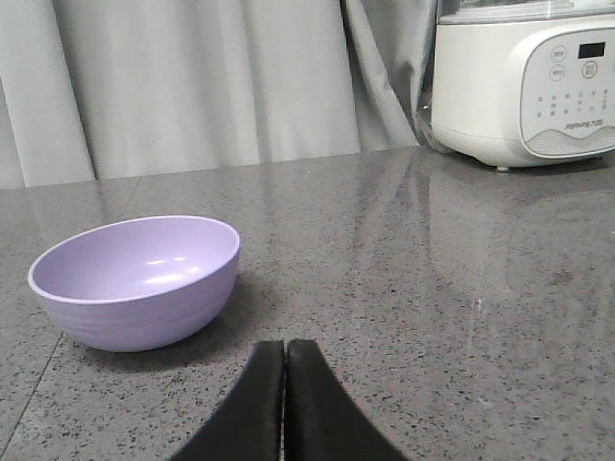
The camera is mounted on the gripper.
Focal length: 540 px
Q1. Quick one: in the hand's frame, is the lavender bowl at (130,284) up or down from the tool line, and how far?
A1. down by 10.0 cm

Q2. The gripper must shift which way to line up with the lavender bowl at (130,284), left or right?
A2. left

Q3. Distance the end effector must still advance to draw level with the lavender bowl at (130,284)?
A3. 26.5 cm

